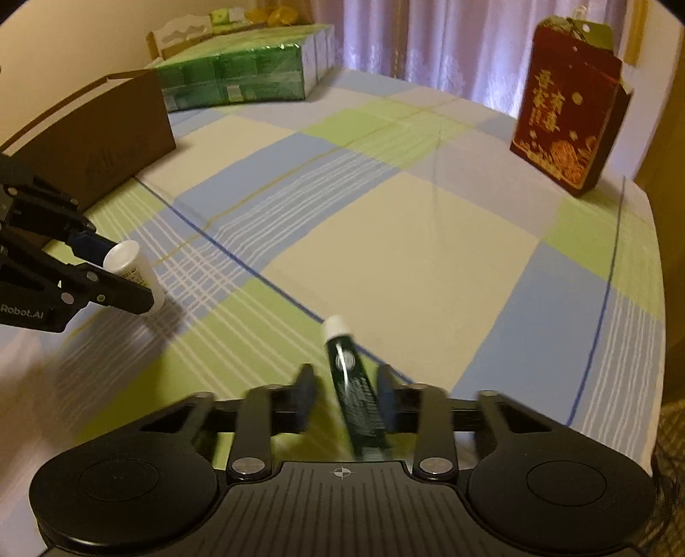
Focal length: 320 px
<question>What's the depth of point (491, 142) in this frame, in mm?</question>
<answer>324</answer>
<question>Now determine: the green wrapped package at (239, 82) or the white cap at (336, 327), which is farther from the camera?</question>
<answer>green wrapped package</answer>
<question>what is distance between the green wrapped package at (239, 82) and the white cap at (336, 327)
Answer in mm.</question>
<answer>424</answer>
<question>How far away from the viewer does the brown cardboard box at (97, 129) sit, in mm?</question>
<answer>241</answer>
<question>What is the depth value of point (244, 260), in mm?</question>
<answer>220</answer>
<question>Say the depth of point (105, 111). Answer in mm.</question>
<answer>235</answer>
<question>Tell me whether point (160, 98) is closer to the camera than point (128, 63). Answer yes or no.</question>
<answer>yes</answer>
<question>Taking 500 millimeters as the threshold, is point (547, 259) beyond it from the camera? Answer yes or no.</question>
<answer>no</answer>
